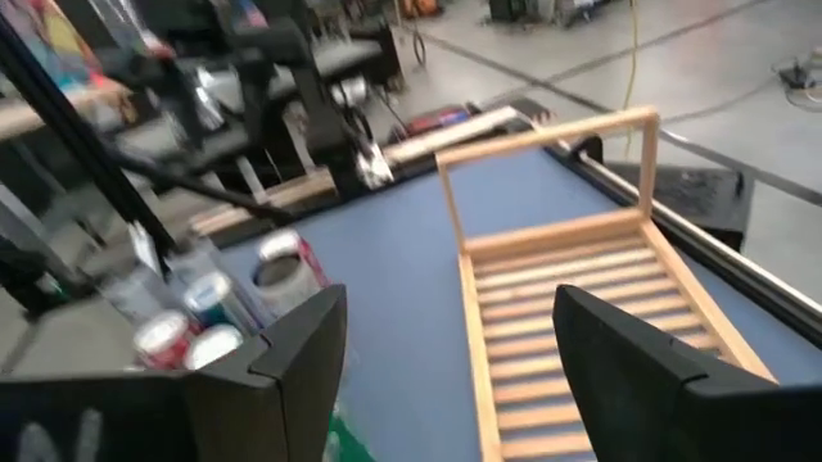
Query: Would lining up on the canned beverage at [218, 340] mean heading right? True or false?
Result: false
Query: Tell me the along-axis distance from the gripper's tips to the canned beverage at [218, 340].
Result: approximately 23.8 cm
